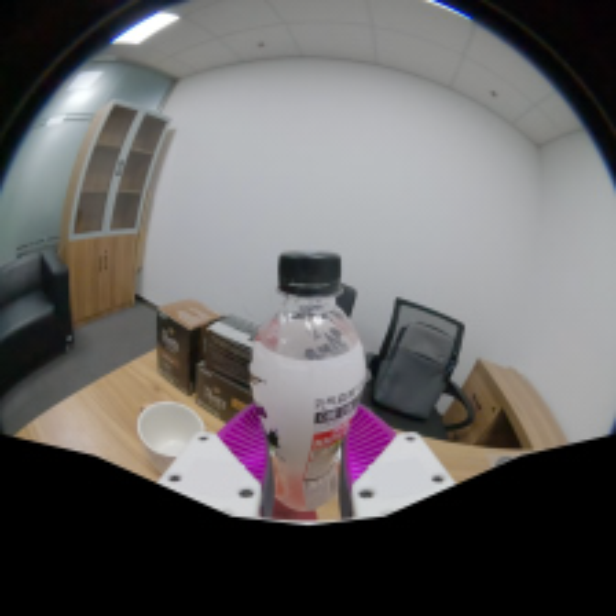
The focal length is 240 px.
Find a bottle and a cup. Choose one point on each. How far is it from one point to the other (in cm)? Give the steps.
Bottle: at (309, 361), depth: about 9.1 cm
Cup: at (166, 427), depth: about 26.4 cm
Offset in the image plane: about 25.1 cm
Depth offset = 26.4 - 9.1 = 17.3 cm
Total distance = sqrt(offset in the image plane^2 + depth offset^2) = sqrt(25.1^2 + 17.3^2) = 30.5 cm
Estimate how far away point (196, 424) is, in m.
0.262
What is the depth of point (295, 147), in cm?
138.1
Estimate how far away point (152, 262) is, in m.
1.908
